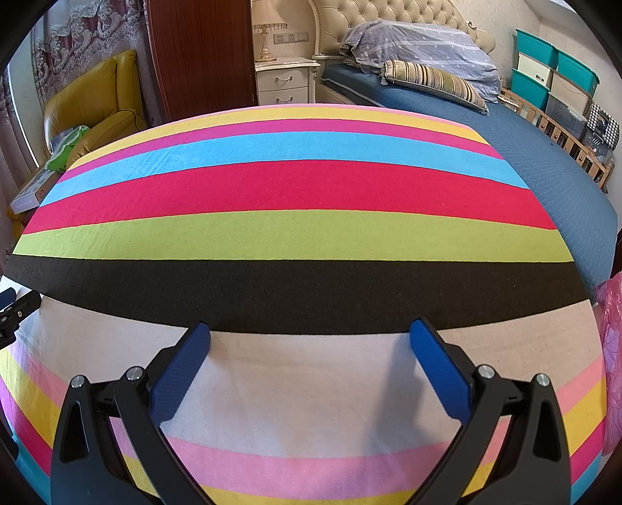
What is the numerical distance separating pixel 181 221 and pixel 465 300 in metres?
0.196

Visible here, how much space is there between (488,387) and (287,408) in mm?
80

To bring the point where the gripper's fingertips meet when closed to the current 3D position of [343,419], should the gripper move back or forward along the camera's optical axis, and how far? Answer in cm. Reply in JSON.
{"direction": "back", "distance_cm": 4.4}

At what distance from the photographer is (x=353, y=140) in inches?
8.80

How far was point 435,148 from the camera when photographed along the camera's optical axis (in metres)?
0.222

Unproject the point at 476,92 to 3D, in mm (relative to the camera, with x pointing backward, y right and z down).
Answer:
(-755, 821, -799)

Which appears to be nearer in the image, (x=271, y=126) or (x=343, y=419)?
(x=343, y=419)

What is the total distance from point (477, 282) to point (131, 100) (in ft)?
5.541

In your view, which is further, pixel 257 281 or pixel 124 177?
pixel 124 177

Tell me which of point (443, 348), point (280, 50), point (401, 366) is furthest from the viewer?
point (280, 50)

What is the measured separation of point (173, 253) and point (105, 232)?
3.82 inches

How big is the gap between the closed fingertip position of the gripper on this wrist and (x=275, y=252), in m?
0.044

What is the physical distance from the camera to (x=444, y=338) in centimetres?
10.4

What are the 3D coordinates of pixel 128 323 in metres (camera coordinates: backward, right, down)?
(-0.108, -0.108, 0.041)

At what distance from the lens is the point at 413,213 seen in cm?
15.8

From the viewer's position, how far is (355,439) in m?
0.079

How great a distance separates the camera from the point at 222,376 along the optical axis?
3.78 inches

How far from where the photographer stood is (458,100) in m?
0.784

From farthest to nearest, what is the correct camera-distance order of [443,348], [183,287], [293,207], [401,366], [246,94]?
[246,94]
[293,207]
[183,287]
[401,366]
[443,348]

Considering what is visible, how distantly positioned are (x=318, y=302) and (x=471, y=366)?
0.258 ft

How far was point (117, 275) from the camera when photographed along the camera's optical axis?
129mm

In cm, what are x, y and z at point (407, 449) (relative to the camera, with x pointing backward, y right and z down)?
(-7.3, 4.3, 8.7)

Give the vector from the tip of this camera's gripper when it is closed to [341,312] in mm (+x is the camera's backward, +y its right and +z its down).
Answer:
(13, 15, -8)

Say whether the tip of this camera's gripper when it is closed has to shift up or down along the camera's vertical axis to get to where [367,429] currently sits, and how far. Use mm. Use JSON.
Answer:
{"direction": "down", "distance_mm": 39}

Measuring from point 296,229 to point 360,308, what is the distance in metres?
0.063

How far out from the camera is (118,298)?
0.118 meters

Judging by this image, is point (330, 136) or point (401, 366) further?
point (330, 136)
